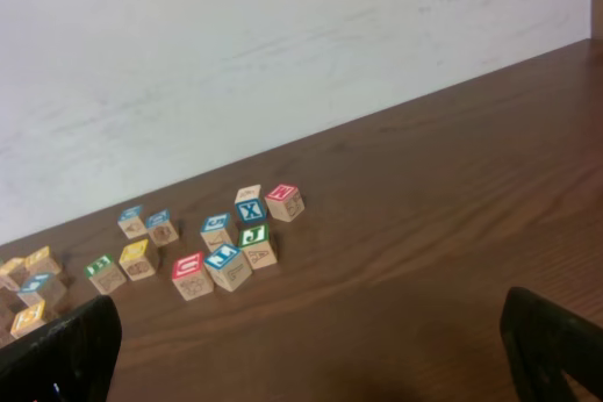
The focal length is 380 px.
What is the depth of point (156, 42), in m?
0.523
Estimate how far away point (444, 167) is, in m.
0.433
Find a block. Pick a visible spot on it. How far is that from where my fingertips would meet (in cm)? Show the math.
Where the fingertips would meet: pixel (302, 329), depth ≈ 9.5 cm
Block: pixel (228, 266), depth ≈ 35.4 cm
Ahead = object depth − fingertip depth = 35.4 − 9.5 = 25.9 cm
Right of the fingertips ≈ -7.0 cm
Down from the fingertips ≈ 3.6 cm
Straight-line distance = √(ahead² + right² + down²) = √(25.9² + (-7.0)² + 3.6²) = 27.1 cm
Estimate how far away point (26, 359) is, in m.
0.065
